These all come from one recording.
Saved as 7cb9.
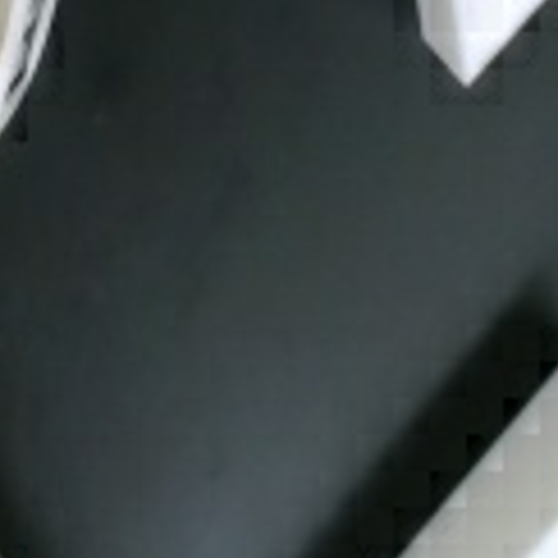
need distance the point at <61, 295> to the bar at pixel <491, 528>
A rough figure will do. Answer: 121 mm.
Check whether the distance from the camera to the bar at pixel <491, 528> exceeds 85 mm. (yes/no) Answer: Yes.
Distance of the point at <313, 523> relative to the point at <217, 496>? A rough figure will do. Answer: 29 mm.
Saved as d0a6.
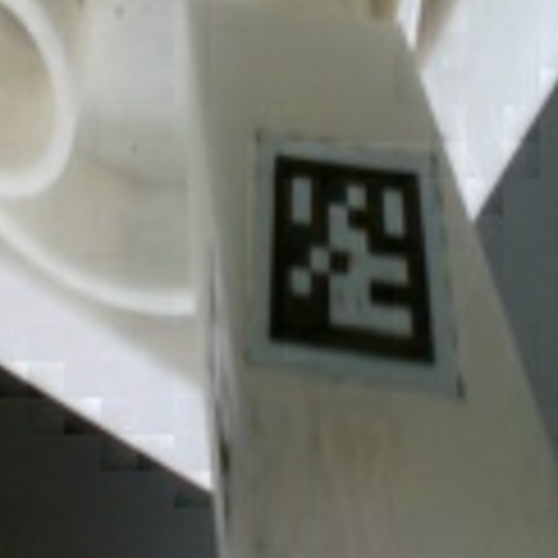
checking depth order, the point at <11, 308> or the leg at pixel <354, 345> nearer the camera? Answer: The leg at pixel <354, 345>.
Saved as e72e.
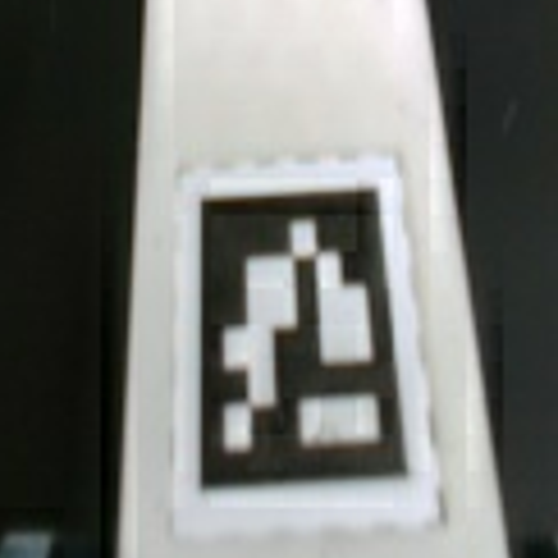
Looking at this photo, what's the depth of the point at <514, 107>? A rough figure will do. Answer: 157 mm.
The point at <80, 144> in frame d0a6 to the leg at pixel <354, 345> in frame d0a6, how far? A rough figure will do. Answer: 97 mm.
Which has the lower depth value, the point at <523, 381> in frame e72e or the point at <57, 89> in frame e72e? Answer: The point at <523, 381> in frame e72e.
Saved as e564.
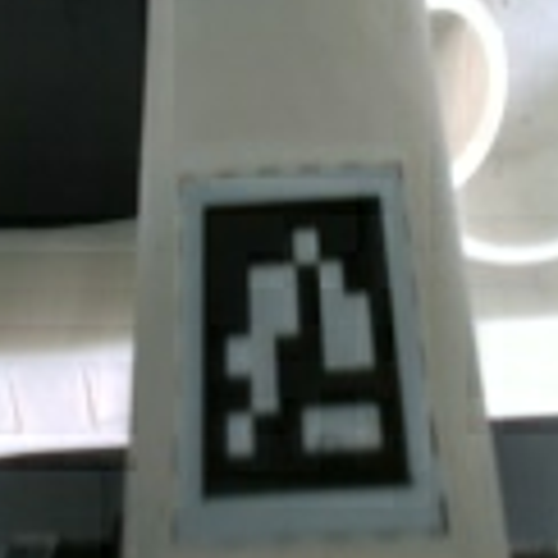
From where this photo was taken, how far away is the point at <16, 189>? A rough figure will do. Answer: 205 mm.
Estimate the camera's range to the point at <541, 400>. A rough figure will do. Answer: 197 mm.
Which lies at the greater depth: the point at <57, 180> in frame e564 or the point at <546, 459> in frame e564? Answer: The point at <546, 459> in frame e564.
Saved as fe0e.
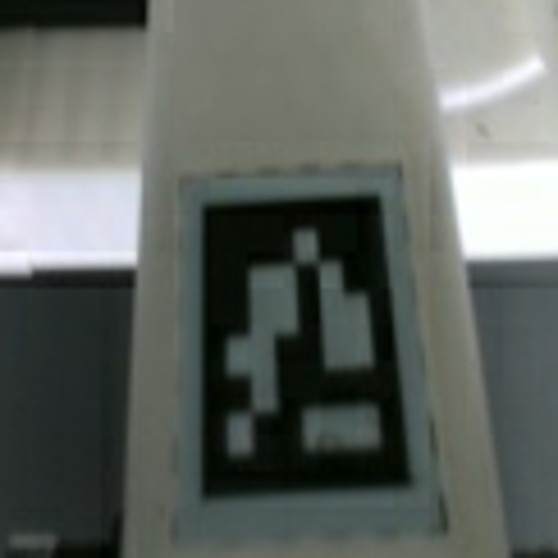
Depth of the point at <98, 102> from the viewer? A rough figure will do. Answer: 180 mm.
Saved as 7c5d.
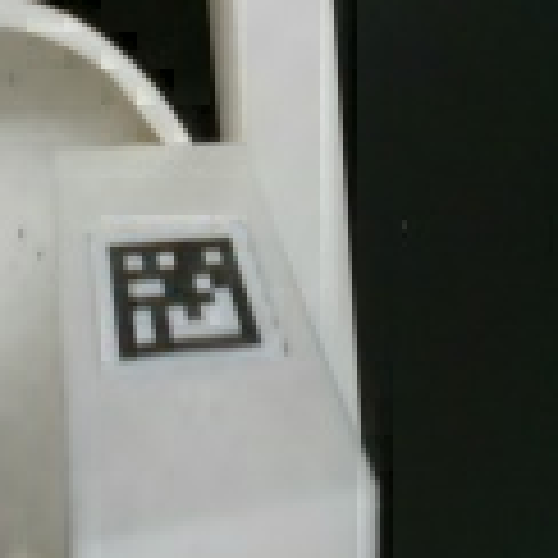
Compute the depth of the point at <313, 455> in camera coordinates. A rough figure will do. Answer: 91 mm.
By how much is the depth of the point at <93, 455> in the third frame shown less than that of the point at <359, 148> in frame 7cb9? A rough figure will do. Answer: 55 mm.
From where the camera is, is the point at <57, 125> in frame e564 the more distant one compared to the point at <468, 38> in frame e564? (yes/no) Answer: Yes.
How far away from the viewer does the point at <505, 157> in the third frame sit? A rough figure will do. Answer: 154 mm.
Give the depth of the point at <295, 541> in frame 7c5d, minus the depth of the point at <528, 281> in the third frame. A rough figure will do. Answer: -61 mm.
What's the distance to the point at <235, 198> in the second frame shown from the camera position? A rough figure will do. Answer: 97 mm.
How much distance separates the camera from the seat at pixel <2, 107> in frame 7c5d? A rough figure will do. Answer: 145 mm.
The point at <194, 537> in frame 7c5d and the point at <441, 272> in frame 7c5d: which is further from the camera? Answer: The point at <441, 272> in frame 7c5d.
